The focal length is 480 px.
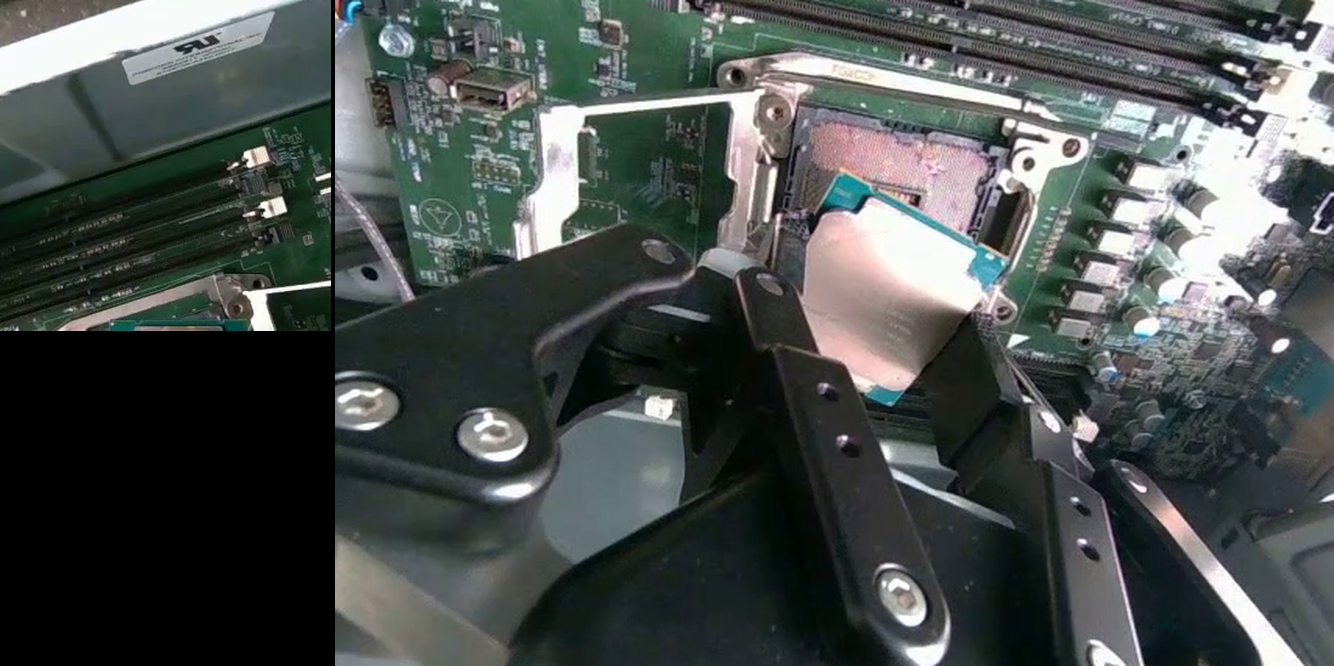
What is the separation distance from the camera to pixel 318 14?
0.325 ft

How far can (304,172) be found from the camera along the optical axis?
0.668 feet

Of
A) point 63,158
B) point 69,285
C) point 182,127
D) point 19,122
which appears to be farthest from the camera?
point 69,285

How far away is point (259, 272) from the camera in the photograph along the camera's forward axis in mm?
197

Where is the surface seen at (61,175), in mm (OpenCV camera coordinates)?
(-40, 4, 181)

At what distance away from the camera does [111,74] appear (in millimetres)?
95

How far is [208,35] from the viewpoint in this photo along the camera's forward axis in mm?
92

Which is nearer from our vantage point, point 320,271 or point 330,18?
point 330,18

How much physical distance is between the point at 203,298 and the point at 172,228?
3.1 cm

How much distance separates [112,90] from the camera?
0.105m

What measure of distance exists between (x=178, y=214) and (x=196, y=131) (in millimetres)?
35

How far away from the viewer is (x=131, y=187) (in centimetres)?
20.0

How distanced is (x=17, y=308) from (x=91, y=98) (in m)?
0.122

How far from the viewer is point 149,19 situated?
5.5 cm

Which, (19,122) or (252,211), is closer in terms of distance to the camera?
(19,122)

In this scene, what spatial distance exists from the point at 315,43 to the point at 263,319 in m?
0.108

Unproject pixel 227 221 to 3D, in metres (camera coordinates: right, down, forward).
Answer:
(0.025, 0.023, 0.196)

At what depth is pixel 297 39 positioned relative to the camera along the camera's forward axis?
0.112 meters

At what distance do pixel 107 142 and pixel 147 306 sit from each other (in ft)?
0.255

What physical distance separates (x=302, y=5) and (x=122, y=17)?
0.049 meters

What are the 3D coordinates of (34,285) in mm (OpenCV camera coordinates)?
(-54, 50, 193)

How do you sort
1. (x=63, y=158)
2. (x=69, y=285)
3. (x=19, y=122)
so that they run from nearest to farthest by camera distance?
(x=19, y=122) < (x=63, y=158) < (x=69, y=285)
